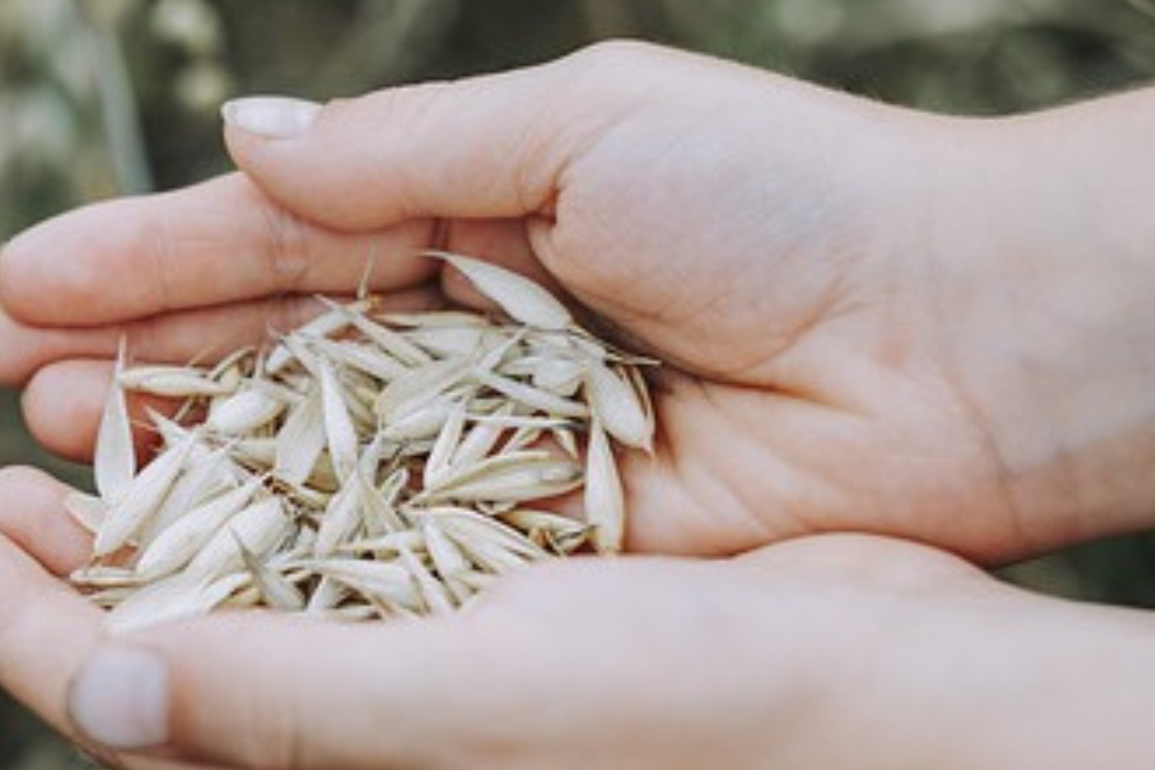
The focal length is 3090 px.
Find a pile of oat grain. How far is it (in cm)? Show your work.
Position in the image: (365, 460)
Opposite edges: (85, 523), (645, 390)
Apparent size = sqrt((645 - 85)**2 + (523 - 390)**2) = 576 px
True size ~ 9.5 cm
Depth = focal length * true size / apparent size = 3090 * 9.5 / 576 = 51.0 cm
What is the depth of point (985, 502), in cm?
51.2
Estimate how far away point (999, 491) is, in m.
0.511
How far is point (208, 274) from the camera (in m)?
0.524
